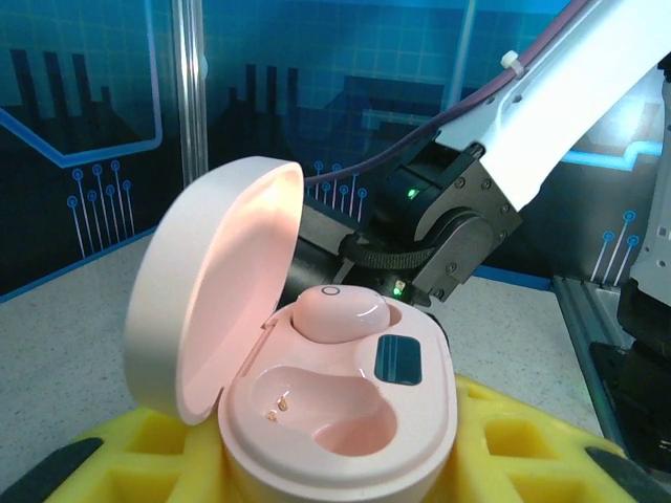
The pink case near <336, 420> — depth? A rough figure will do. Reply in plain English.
The pink case near <336, 420> sits about 7 cm away.
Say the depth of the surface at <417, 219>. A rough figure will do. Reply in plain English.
About 23 cm.
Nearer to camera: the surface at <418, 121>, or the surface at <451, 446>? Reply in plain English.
The surface at <451, 446> is nearer the lens.
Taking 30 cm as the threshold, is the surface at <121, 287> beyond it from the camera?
Yes.
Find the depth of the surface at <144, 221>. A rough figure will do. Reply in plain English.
The camera is 78 cm from the surface at <144, 221>.
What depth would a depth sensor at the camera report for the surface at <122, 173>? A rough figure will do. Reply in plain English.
71 cm.
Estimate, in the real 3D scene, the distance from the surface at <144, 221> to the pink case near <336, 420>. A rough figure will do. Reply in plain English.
They're about 81 cm apart.
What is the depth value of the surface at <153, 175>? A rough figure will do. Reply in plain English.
Looks like 78 cm.
